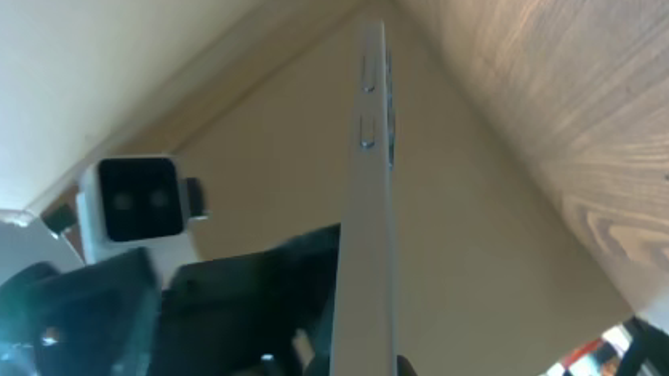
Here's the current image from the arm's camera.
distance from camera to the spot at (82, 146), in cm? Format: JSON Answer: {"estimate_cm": 94}
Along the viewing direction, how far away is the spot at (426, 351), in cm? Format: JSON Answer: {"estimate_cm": 82}
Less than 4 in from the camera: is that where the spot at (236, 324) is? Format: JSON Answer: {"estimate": false}
